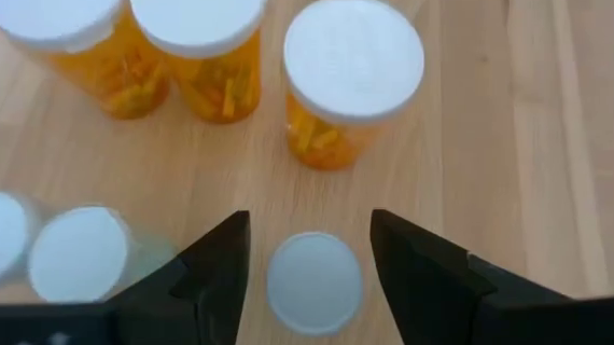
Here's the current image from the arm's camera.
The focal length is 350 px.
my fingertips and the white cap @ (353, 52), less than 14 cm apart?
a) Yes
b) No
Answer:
a
